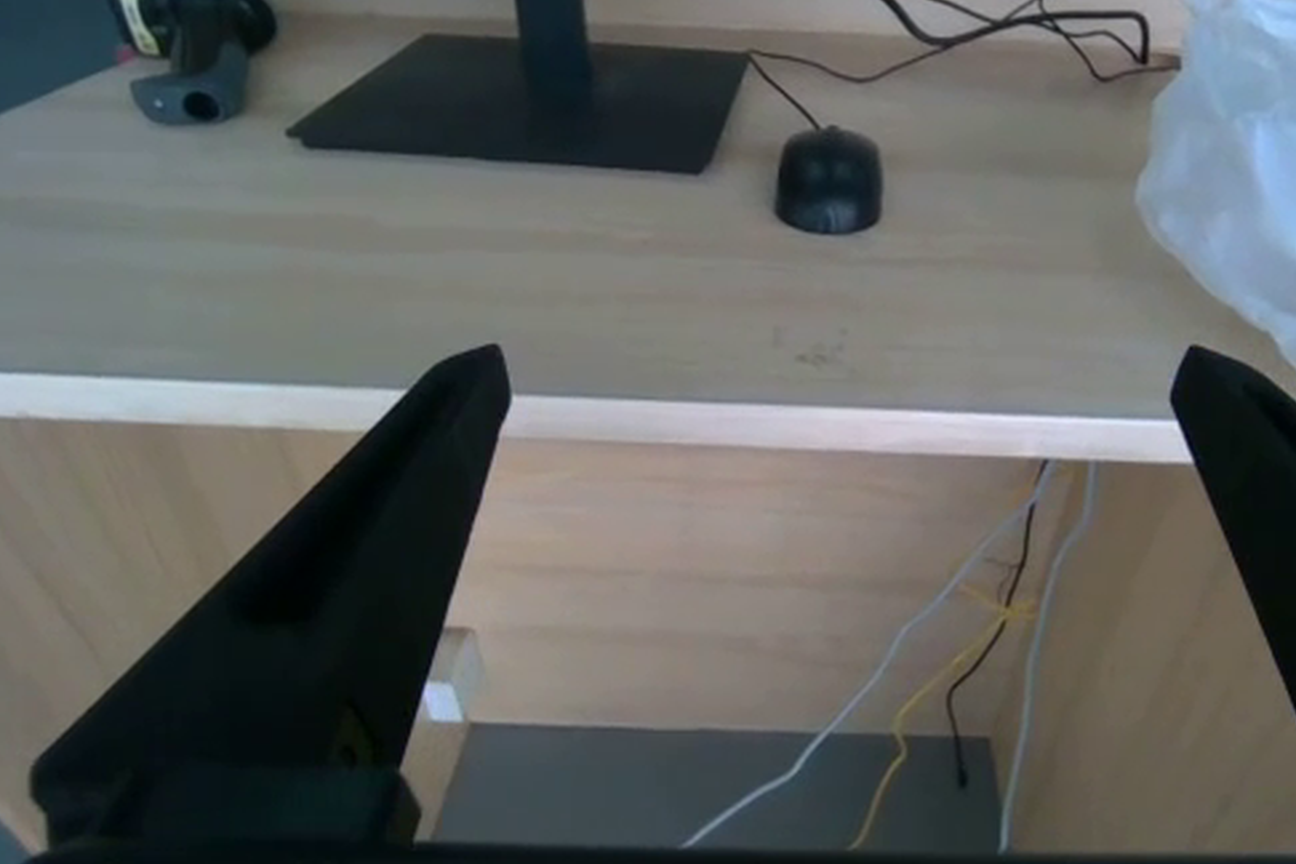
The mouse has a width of 2.0 inches.
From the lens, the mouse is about 16.6 inches away.
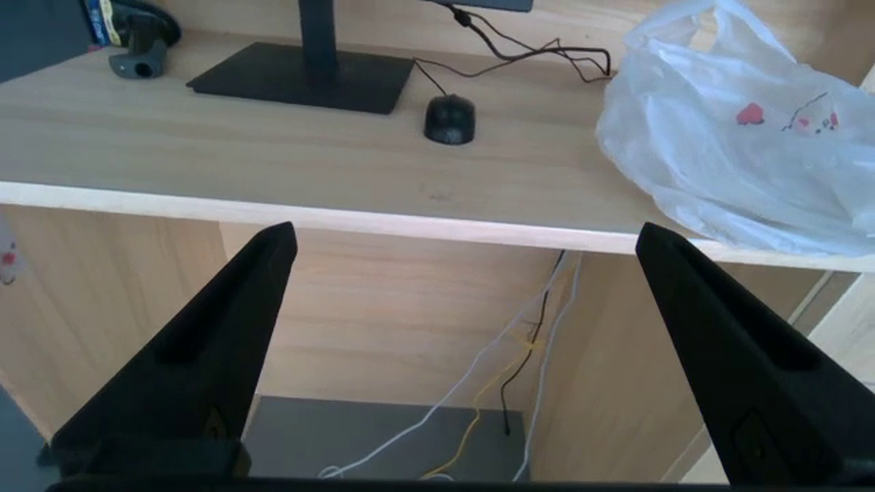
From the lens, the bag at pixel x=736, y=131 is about 12.4 inches away.
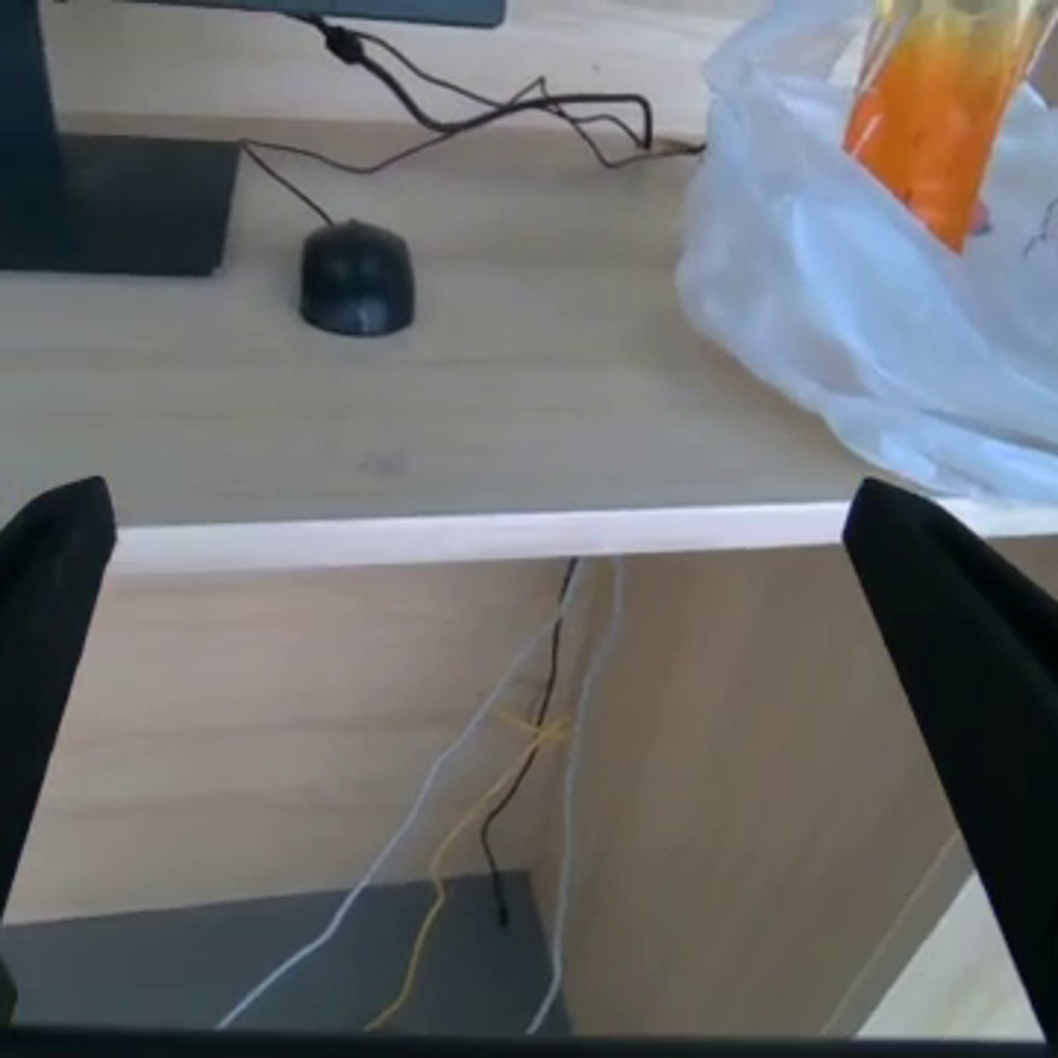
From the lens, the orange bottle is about 15.6 inches away.
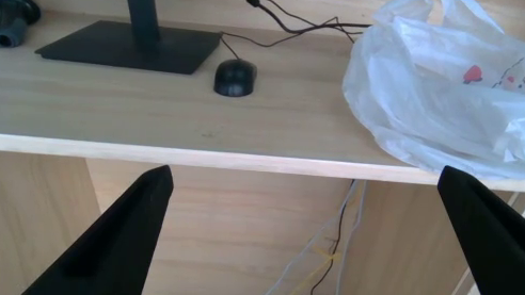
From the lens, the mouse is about 18.1 inches away.
